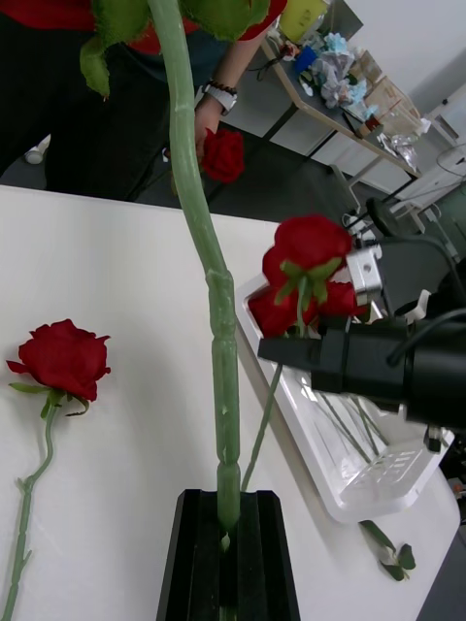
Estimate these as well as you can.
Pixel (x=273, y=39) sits 1.81 m from the camera.
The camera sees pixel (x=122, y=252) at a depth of 0.54 m.
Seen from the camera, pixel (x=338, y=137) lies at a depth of 3.41 m.
